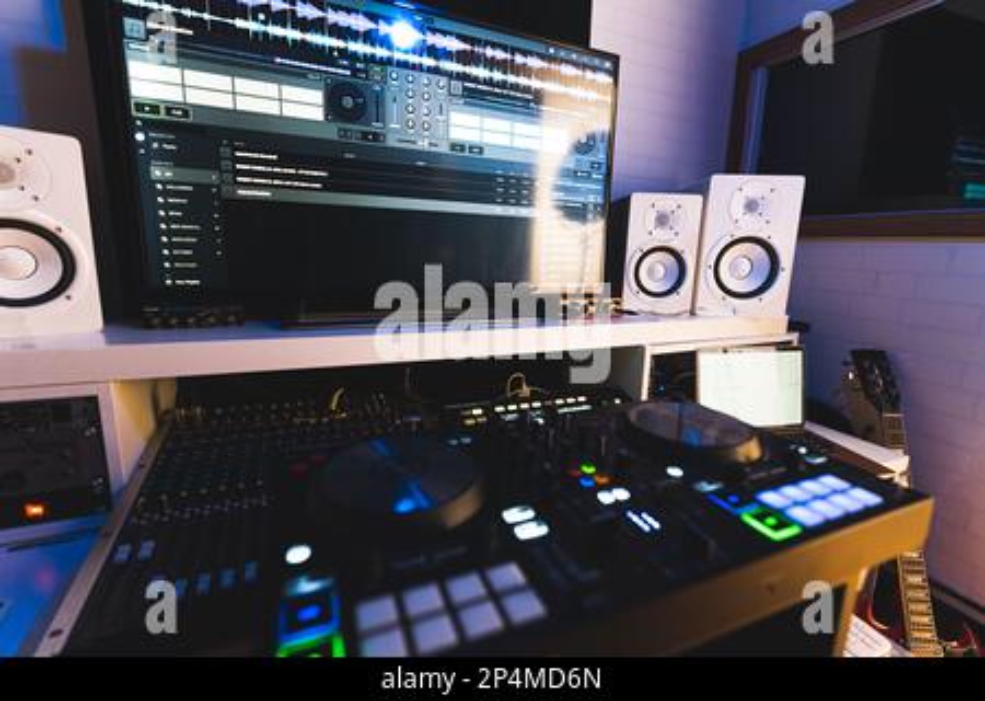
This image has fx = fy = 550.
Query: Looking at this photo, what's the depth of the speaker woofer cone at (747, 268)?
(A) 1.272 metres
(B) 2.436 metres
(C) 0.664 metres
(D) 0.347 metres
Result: A
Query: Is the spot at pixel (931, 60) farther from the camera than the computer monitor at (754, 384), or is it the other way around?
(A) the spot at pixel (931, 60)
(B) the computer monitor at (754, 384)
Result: A
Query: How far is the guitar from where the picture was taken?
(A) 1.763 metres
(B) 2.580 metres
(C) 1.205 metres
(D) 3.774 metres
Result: C
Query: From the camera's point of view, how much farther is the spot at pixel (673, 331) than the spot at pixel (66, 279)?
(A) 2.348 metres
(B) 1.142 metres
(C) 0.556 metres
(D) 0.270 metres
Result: D
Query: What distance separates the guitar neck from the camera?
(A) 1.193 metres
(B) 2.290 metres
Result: A
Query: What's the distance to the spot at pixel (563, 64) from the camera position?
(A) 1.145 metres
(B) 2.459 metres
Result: A
